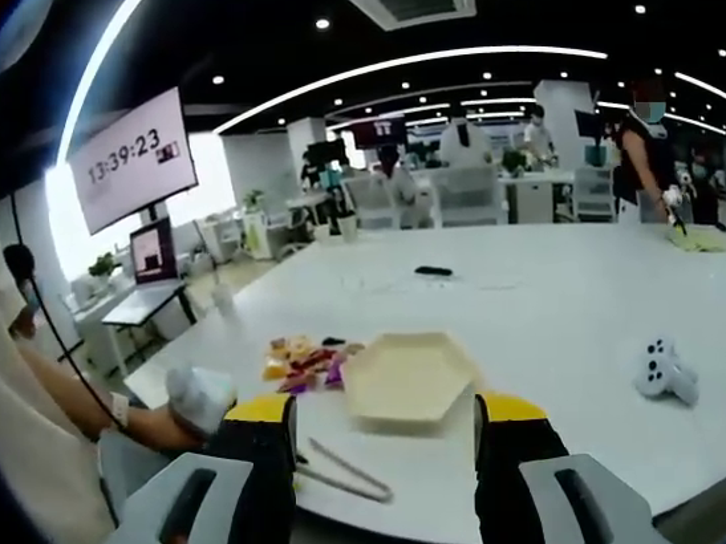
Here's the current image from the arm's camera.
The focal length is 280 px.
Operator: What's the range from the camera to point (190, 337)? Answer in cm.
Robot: Approx. 70.9 centimetres.
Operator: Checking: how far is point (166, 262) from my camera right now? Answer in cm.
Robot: Approx. 83.8 centimetres.
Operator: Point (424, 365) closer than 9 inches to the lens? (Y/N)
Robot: N.
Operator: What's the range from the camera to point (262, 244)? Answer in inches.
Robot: Approx. 160.2 inches.
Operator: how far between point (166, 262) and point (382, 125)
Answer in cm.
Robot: Approx. 265.9 centimetres.
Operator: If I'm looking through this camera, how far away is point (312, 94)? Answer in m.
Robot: Approx. 4.706 metres.
